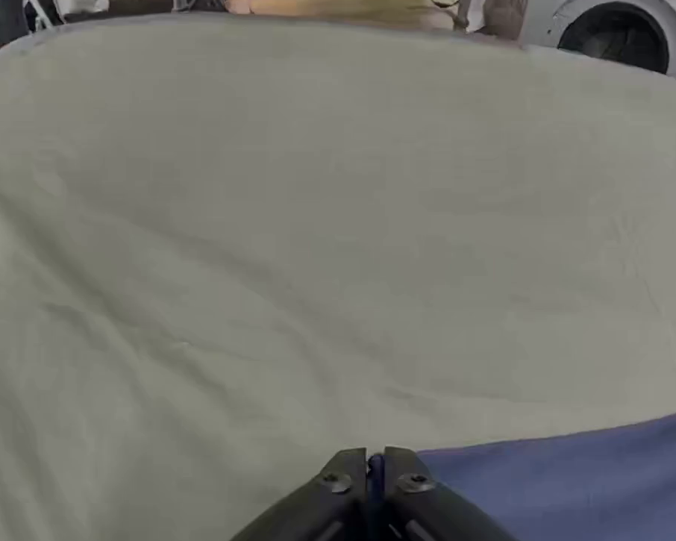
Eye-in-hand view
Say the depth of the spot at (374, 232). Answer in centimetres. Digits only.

27.8

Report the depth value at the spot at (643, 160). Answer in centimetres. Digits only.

36.8

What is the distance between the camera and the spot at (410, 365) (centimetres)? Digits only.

21.5

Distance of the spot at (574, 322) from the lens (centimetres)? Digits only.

23.3

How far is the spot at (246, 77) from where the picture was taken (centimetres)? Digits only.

43.9

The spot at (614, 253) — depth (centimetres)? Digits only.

27.3

